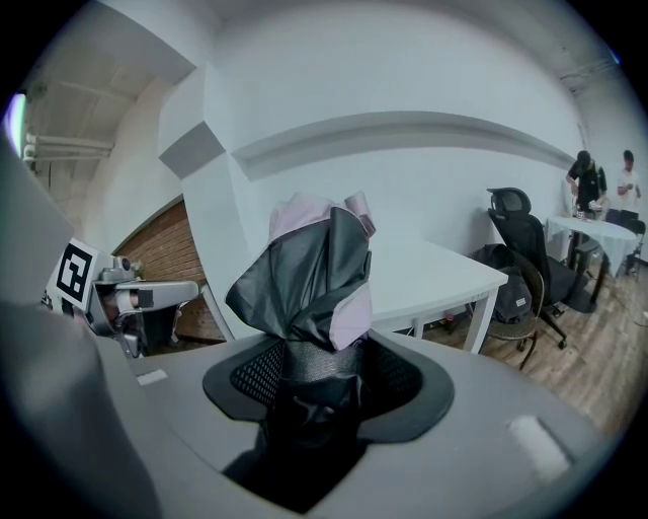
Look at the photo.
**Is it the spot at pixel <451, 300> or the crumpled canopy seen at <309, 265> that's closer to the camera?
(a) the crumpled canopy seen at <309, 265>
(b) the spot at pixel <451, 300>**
a

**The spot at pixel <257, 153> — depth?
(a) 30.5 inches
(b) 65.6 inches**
a

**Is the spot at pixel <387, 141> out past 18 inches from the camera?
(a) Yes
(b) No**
a

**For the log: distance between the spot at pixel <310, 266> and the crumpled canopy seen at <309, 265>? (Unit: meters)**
0.001 meters

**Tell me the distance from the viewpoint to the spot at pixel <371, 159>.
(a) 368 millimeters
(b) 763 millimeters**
b

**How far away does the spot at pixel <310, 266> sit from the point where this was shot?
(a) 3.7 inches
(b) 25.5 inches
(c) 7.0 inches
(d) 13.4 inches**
a

